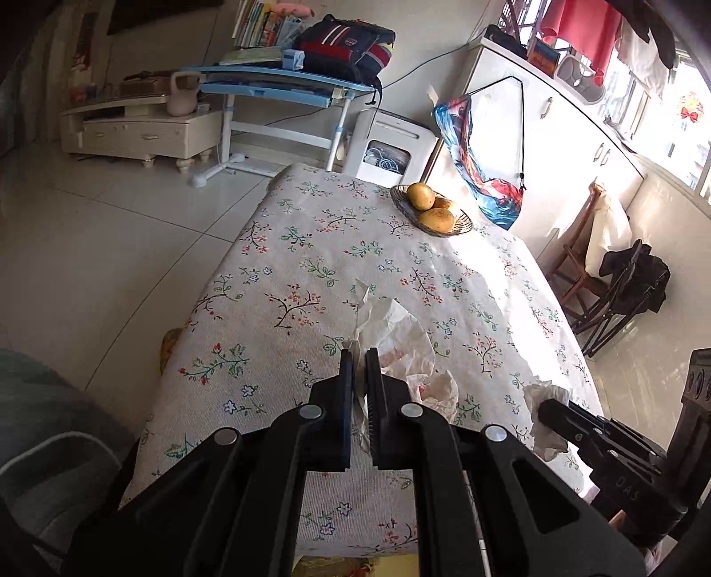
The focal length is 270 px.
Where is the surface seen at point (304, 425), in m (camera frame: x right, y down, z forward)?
(-0.014, 0.039, 0.070)

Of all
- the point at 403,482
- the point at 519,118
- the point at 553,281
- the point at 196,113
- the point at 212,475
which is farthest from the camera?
the point at 553,281

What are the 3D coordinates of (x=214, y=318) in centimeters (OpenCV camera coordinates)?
(-11.2, 2.4, 19.8)

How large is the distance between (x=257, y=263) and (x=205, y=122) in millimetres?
1299

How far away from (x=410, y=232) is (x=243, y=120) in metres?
1.354

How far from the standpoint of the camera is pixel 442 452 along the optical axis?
0.189 feet

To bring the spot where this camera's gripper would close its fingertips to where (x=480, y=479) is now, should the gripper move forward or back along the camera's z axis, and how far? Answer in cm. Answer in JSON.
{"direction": "back", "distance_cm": 7.6}

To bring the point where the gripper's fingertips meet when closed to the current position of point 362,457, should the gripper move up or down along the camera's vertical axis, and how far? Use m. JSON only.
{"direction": "down", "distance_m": 0.078}

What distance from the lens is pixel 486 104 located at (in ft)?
2.824

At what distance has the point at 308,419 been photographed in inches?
2.89

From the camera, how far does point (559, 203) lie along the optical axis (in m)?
1.075

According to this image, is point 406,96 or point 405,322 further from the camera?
point 406,96

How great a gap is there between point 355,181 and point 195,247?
681mm

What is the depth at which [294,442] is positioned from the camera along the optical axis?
0.063 meters

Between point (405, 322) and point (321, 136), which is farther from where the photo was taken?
point (321, 136)

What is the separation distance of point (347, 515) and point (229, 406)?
0.105m

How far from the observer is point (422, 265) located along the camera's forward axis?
1.098 ft

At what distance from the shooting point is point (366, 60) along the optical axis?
0.713m

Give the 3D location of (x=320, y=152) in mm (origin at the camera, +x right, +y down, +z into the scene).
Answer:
(-169, -684, 1253)

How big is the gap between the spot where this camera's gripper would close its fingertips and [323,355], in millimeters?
83

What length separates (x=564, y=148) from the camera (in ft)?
2.890

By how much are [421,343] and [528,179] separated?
1.309 meters

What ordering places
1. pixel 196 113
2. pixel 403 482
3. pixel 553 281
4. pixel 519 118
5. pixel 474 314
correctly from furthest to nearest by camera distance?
pixel 553 281
pixel 196 113
pixel 519 118
pixel 474 314
pixel 403 482

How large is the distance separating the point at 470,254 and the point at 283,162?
129.4 centimetres

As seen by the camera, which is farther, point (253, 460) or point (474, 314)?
point (474, 314)

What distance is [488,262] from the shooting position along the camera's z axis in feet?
1.304

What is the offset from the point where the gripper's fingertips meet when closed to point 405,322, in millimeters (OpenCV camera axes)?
(29, -16, 22)
